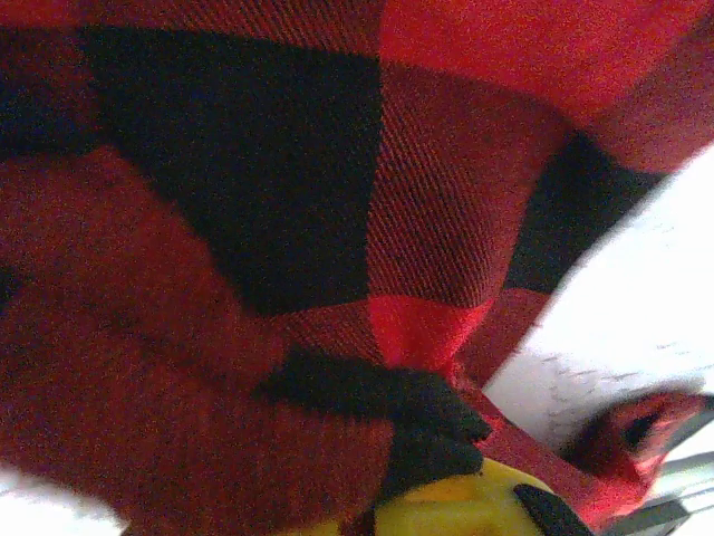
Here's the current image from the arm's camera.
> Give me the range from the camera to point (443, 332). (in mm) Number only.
90
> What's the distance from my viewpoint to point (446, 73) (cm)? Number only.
7.1
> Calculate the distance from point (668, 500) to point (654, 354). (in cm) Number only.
17.7
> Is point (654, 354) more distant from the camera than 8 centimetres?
Yes
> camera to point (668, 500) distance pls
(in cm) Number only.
26.2
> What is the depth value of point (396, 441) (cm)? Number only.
7.8
